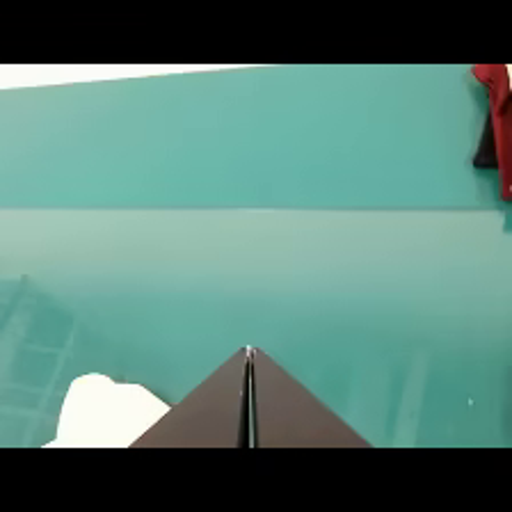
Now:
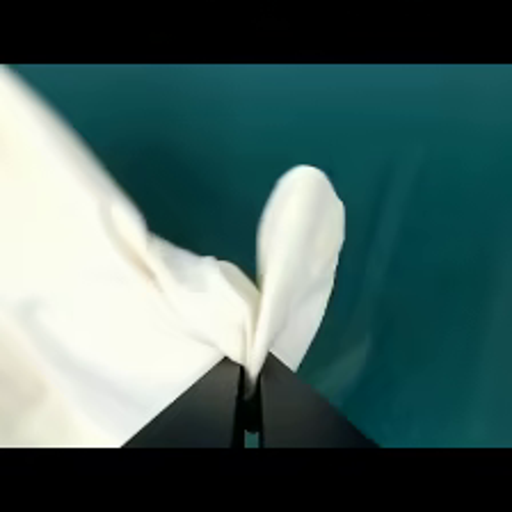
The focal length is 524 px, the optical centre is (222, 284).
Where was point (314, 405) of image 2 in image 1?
on the gripper
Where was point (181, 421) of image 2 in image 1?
on the gripper
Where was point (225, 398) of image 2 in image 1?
on the gripper
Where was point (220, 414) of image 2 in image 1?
on the gripper
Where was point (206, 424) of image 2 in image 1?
on the gripper
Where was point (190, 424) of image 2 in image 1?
on the gripper
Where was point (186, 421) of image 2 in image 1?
on the gripper
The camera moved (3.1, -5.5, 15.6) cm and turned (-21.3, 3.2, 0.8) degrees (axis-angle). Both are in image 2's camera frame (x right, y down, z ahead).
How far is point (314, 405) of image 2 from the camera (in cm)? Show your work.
Same point in image 1: it moves with the camera, so can't triangulate
Estimated depth ≈ 12.1 cm
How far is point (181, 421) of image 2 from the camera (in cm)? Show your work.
Same point in image 1: it moves with the camera, so can't triangulate
Estimated depth ≈ 11.4 cm
